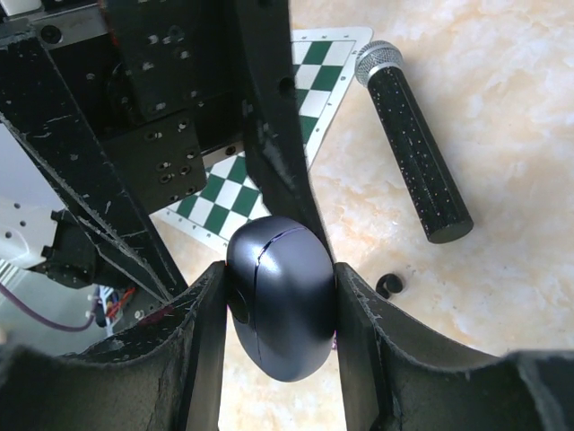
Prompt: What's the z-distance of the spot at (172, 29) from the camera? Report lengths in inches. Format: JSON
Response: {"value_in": 5.3}

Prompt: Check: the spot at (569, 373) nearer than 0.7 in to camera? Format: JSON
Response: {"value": false}

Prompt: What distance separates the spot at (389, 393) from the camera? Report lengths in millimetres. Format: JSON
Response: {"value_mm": 60}

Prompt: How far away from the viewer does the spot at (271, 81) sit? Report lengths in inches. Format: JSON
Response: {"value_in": 5.6}

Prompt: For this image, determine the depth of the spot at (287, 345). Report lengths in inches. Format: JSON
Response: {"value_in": 5.0}

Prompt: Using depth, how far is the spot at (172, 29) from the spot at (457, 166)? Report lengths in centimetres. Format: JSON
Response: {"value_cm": 29.7}

